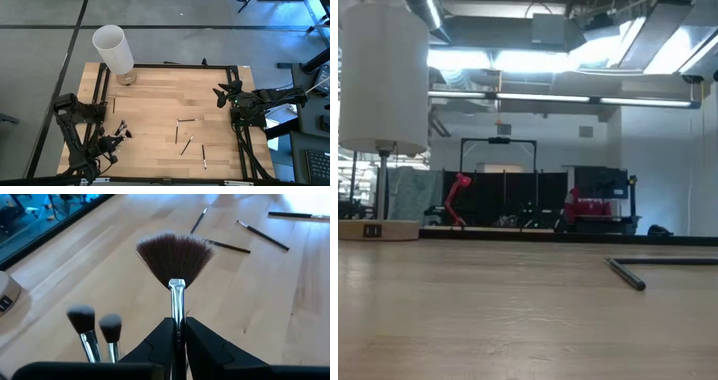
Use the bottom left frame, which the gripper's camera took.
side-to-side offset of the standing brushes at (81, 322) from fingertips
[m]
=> 0.077 m left
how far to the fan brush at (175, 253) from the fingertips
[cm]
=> 4.4 cm
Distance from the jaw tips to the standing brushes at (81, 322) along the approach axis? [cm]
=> 4.9 cm
